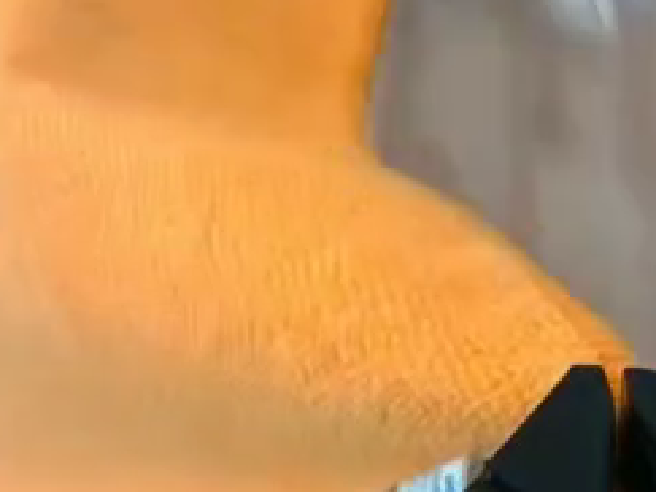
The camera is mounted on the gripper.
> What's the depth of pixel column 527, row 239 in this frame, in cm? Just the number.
42
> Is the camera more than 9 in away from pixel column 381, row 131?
Yes
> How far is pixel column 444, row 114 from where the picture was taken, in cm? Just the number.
48
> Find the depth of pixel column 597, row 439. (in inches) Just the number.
3
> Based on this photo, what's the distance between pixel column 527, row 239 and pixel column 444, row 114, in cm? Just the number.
10
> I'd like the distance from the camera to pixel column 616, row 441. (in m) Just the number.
0.09
